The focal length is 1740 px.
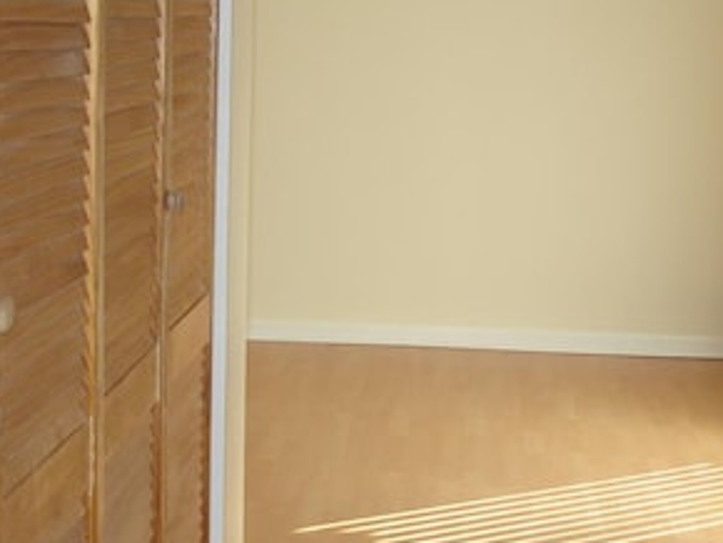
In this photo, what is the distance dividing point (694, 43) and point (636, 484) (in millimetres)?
2402

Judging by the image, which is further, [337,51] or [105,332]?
[337,51]

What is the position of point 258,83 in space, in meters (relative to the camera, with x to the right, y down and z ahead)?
(-0.40, -0.74, 6.93)

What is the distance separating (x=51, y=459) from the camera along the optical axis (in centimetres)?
190

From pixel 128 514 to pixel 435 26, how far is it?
15.8ft

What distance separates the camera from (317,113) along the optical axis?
7000 millimetres

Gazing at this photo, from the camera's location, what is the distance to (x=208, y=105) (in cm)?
281

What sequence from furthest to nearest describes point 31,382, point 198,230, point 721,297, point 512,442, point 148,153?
point 721,297 → point 512,442 → point 198,230 → point 148,153 → point 31,382

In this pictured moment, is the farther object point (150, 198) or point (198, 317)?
point (198, 317)

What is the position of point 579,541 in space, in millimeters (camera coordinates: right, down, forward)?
(563, 698, 4432)

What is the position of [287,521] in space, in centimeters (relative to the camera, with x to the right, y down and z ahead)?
(-19, 66, 458)

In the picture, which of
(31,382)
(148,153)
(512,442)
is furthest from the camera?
(512,442)

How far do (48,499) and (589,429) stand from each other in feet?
13.0

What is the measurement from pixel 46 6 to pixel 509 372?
15.9 ft

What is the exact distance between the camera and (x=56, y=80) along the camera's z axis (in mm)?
1863

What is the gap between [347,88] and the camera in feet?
22.9

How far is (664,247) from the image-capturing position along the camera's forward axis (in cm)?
693

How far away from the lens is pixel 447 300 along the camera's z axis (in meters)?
7.03

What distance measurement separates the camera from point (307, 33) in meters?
6.95

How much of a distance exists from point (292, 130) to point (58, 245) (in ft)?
16.9

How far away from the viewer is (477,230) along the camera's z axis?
22.9 ft

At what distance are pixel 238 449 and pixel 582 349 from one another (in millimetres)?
4006

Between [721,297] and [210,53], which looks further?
[721,297]
